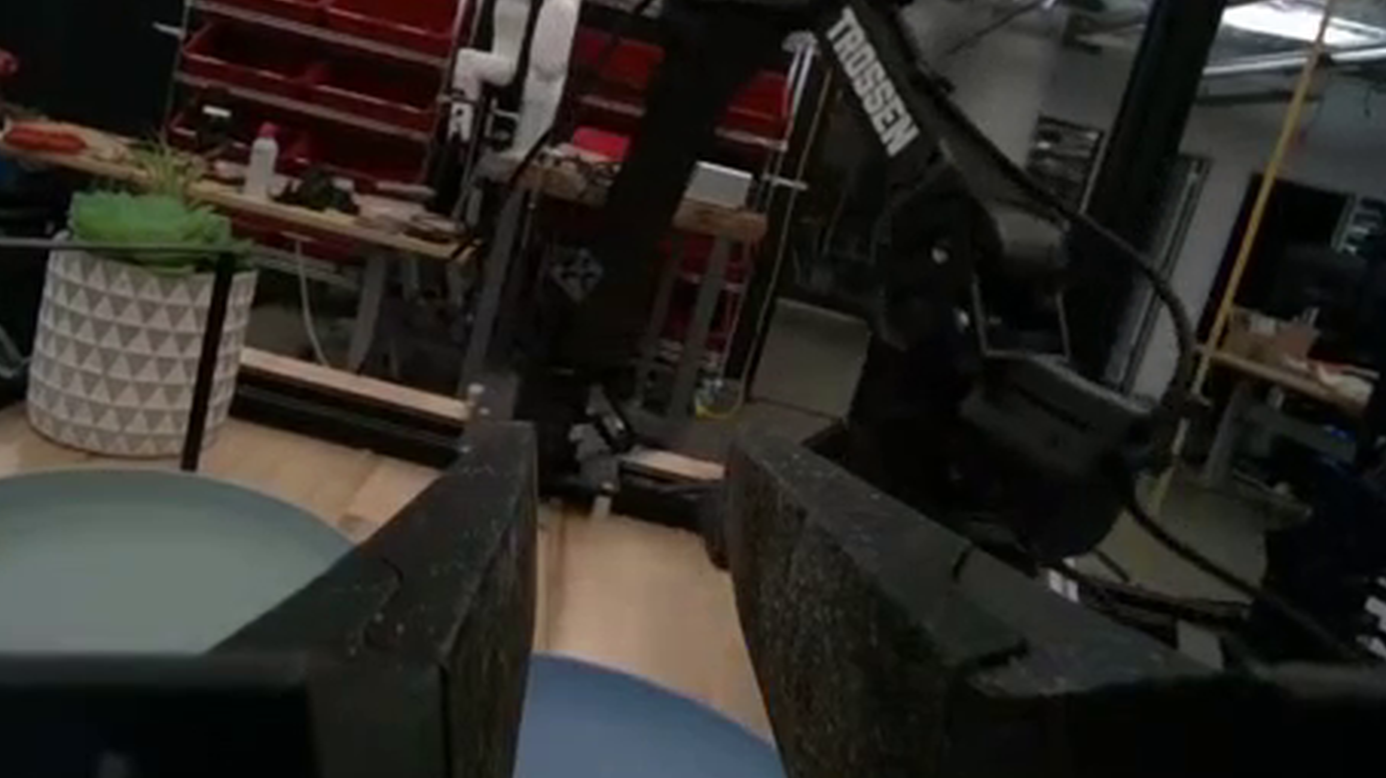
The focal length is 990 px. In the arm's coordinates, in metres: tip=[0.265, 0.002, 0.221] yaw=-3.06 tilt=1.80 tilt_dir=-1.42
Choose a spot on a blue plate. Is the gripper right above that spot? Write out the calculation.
Blue plate: pixel (624, 755)
Spot straight below the gripper: below the picture
Error right in the picture: about 0.055 m
Error up in the picture: about 0.223 m
Picture right, in the arm's axes = (cos(yaw), sin(yaw)) = (cos(-3.06), sin(-3.06)) = (-0.997, -0.082)
Picture up, in the arm's axes = (-sin(yaw), cos(yaw)) = (0.082, -0.997)
Move = error right * picture right + error up * picture up = 0.055 * (-0.997, -0.082) + 0.223 * (0.082, -0.997) = (-0.037, -0.227) m
New position = tip + move = (0.265, 0.002) + (-0.037, -0.227) = (0.228, -0.225) m
Distance to move = sqrt((-0.037)^2 + (-0.227)^2) = 0.230 m
Lined up (within 0.02 m)? 0.230 >= 0.02, so no
